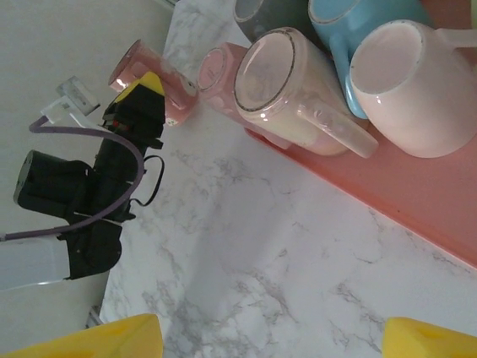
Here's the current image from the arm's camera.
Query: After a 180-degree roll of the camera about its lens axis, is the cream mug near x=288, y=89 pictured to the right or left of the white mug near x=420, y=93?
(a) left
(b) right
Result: (b) right
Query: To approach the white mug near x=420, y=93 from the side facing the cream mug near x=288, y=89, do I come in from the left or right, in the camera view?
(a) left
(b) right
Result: (a) left
